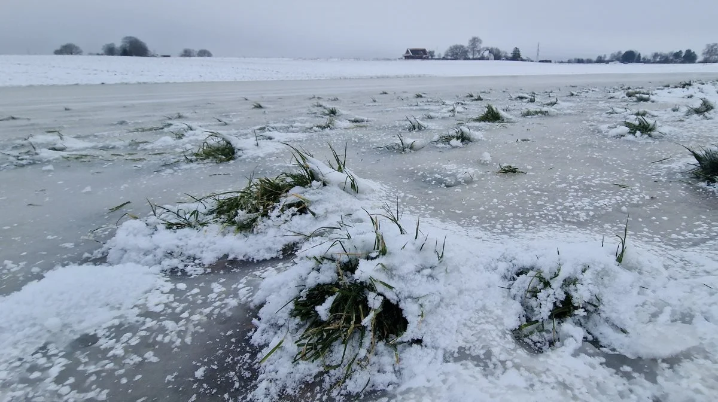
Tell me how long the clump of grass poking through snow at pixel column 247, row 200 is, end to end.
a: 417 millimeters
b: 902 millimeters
a: 417 millimeters

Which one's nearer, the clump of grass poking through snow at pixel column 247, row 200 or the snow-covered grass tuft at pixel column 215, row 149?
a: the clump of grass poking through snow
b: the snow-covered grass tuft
a: the clump of grass poking through snow

